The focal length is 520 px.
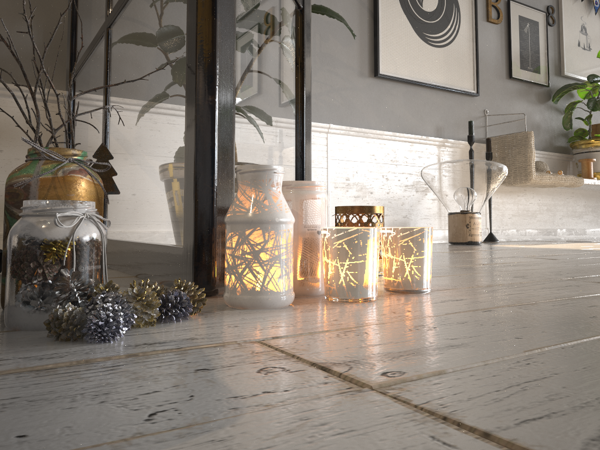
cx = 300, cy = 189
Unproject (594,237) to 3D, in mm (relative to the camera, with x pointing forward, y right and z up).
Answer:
(3755, 2133, -348)

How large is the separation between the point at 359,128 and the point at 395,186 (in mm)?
381

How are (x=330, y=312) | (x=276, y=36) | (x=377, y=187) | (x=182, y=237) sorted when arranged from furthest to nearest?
(x=377, y=187) → (x=276, y=36) → (x=182, y=237) → (x=330, y=312)

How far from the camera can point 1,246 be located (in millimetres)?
1784

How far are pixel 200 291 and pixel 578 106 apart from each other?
3.92 m

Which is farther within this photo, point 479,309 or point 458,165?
point 458,165

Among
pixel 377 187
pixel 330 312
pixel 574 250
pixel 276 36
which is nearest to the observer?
pixel 330 312

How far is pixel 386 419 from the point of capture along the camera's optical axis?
27 cm

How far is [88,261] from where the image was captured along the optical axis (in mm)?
524

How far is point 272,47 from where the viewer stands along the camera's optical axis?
1.06 metres

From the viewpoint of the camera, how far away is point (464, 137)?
3.11 metres

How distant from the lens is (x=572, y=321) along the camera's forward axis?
549 mm

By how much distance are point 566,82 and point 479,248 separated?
215 cm

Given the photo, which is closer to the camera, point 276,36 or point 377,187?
point 276,36

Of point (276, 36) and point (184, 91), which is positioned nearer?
point (184, 91)

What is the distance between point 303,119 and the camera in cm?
128

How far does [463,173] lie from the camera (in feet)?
8.22

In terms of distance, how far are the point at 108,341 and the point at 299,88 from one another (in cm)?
94

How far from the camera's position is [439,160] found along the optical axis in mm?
2980

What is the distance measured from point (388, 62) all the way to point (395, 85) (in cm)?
13

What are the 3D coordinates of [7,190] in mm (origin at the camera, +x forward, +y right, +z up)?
(617, -348, -1)

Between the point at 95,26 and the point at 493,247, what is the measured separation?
186 cm

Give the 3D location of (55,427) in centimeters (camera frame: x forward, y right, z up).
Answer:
(26, -12, -12)
